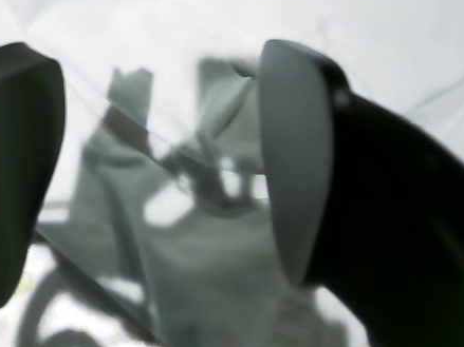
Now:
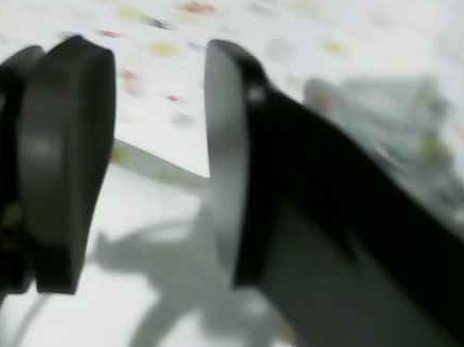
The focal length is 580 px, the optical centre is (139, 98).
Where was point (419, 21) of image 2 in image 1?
out of view
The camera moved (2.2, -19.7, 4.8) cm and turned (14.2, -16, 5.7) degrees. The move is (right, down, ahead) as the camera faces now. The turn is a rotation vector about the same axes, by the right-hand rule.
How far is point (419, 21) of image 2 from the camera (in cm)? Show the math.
In image 1: out of view, so can't triangulate
Depth by eye ≈ 32.1 cm
